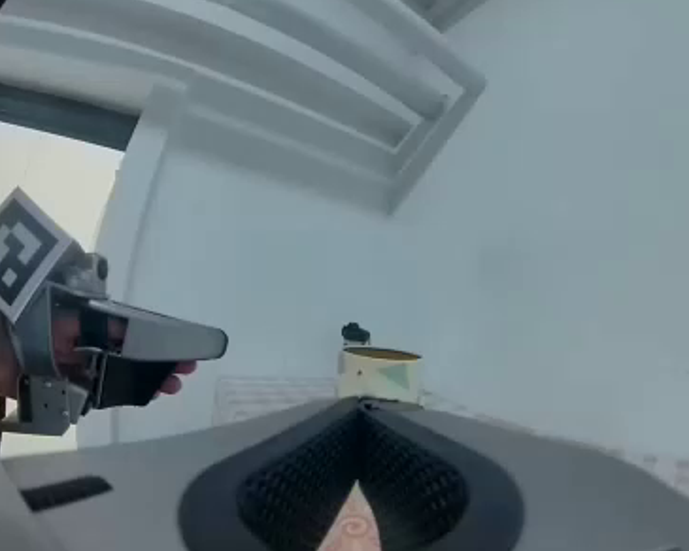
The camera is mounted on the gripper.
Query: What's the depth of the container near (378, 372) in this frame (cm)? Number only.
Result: 51.0
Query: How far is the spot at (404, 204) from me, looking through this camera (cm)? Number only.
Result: 120.2
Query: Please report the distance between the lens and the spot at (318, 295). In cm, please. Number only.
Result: 108.6
